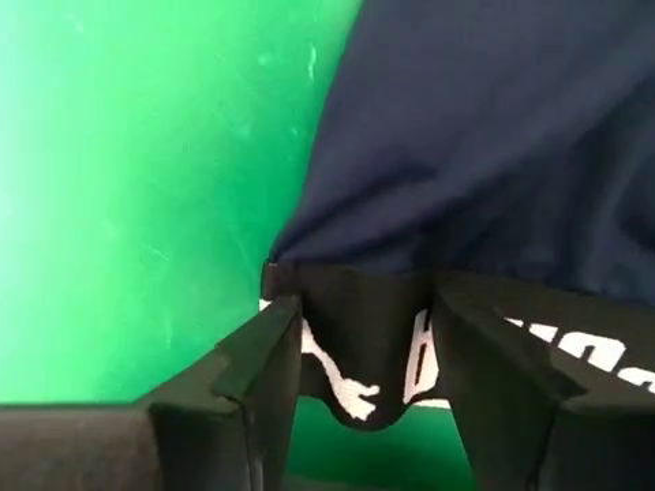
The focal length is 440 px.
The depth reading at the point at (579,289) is 0.112 m.
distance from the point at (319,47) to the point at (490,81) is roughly 0.038 m
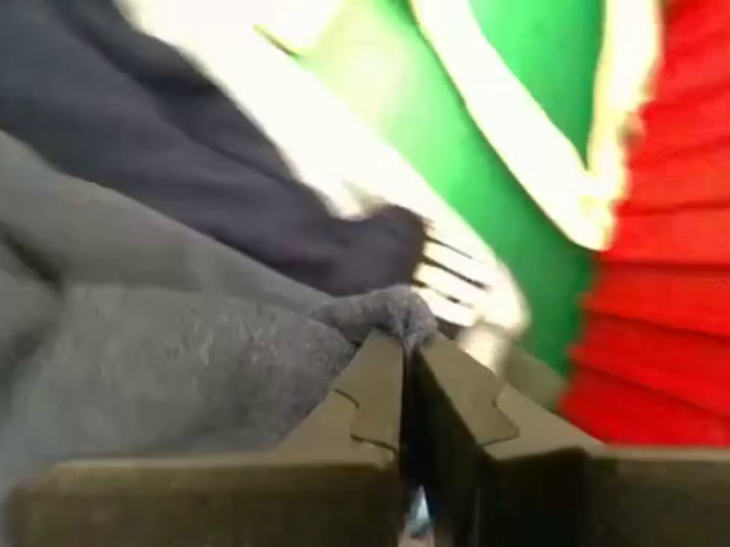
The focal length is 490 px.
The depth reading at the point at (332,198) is 0.207 m.
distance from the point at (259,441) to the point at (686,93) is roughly 0.301 m
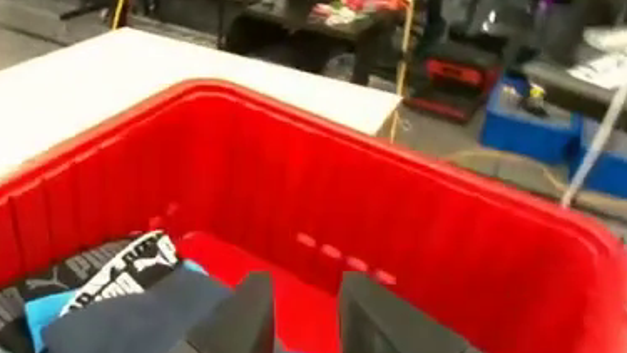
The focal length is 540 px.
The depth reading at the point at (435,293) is 0.554 m.
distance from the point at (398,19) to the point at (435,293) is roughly 1.924 m
